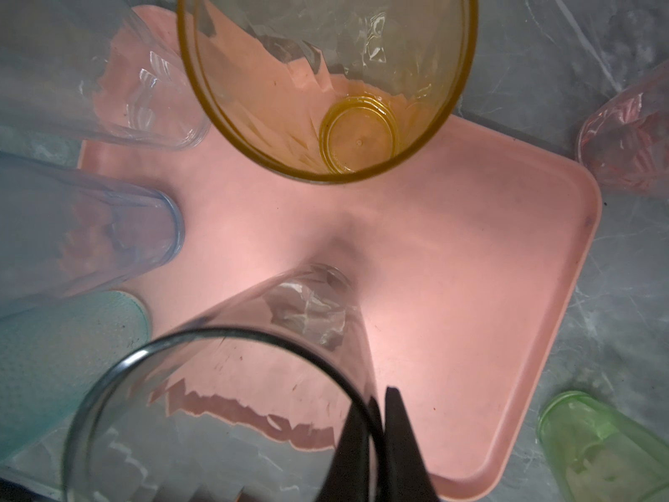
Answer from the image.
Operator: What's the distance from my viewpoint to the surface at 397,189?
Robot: 21.4 centimetres.
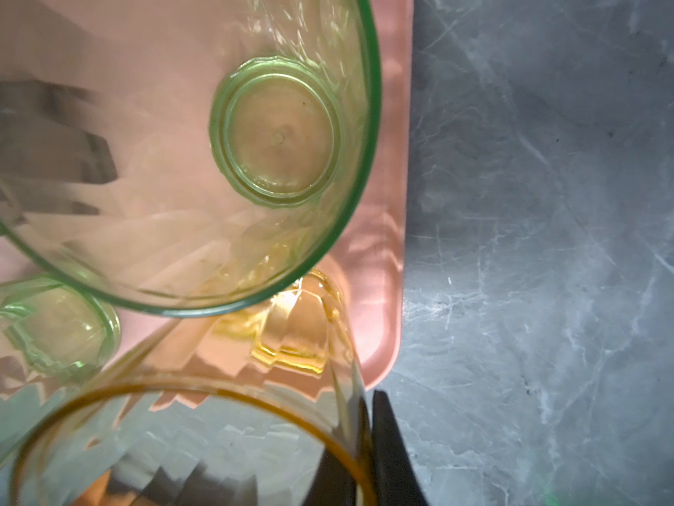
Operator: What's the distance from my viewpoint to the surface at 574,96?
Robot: 12.9 centimetres.
